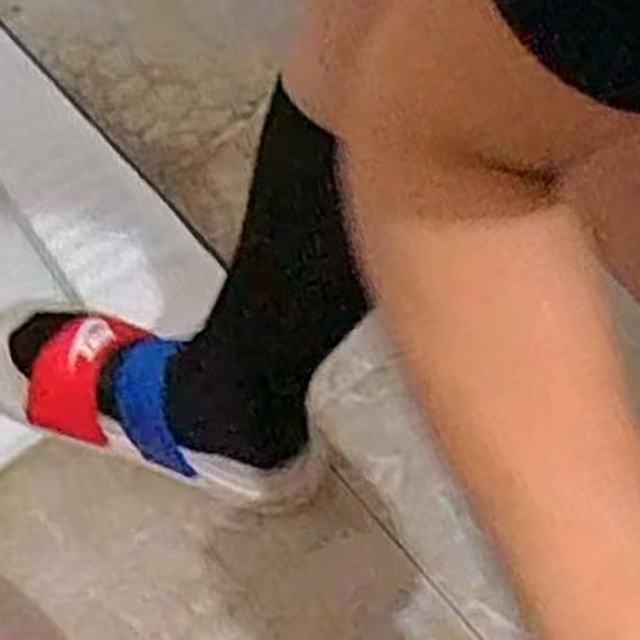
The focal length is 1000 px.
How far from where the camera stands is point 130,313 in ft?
2.81

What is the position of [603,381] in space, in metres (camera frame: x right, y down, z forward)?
(0.090, 0.020, 0.311)

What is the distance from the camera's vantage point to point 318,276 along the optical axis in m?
0.64

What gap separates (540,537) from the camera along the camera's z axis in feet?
1.05

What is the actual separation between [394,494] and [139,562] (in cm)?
18.9

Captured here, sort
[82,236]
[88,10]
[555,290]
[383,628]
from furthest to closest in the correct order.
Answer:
[88,10] > [82,236] > [383,628] > [555,290]

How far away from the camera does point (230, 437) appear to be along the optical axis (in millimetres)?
705

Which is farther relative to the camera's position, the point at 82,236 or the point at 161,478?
the point at 82,236

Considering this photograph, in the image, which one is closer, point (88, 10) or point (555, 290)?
point (555, 290)

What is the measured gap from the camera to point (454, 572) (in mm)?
692

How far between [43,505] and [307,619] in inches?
8.63

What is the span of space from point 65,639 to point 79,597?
29 millimetres

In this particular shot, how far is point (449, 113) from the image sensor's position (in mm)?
309

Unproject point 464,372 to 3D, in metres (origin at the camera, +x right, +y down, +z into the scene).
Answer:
(0.048, 0.017, 0.326)

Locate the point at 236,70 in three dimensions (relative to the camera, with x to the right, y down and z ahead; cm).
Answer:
(-7.6, -23.2, 92.5)

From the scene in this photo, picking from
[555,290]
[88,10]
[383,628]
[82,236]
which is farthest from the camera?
[88,10]

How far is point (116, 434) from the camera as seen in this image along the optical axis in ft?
2.35

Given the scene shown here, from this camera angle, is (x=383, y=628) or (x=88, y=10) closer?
(x=383, y=628)

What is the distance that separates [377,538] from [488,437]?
0.41 meters

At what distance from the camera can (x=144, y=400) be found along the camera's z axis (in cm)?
70.4

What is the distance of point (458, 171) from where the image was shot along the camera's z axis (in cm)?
30.9

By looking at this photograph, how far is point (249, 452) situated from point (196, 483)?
0.05 metres

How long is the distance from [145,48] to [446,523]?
1.858 ft
